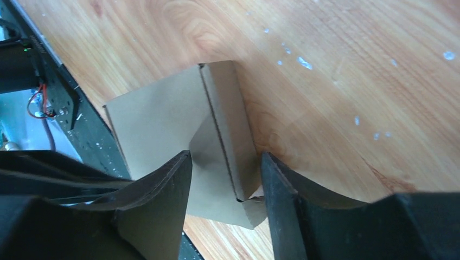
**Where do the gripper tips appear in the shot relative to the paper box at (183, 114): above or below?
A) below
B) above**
A

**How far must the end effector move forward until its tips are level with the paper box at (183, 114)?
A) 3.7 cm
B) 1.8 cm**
B

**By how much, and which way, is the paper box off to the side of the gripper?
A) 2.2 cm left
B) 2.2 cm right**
A

